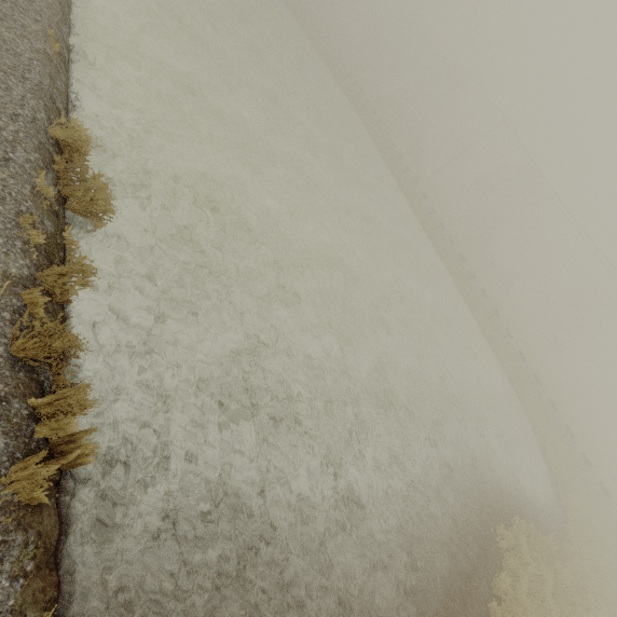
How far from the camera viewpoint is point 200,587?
428cm

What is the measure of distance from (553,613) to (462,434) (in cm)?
518

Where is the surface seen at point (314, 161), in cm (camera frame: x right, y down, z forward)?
(35, -779, 1833)

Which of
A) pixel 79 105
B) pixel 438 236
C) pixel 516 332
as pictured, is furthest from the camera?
pixel 516 332

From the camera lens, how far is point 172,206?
8.08 m

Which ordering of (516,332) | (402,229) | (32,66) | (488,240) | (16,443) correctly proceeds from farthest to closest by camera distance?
(488,240) → (516,332) → (402,229) → (32,66) → (16,443)

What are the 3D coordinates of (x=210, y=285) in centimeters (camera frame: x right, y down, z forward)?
(-209, -50, 753)

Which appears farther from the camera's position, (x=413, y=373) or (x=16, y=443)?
(x=413, y=373)

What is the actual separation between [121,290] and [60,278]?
1385 millimetres

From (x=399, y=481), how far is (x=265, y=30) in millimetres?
32005

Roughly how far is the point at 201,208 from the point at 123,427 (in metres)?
5.86

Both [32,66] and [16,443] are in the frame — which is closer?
[16,443]

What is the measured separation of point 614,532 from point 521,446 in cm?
1046

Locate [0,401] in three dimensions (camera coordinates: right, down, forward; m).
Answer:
(-2.92, 0.89, 3.39)

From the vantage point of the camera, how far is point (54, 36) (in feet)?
22.6

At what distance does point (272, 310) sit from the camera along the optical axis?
28.3 feet

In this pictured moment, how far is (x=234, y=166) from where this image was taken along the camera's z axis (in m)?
11.5

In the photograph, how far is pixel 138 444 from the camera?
471cm

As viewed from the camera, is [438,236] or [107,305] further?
[438,236]
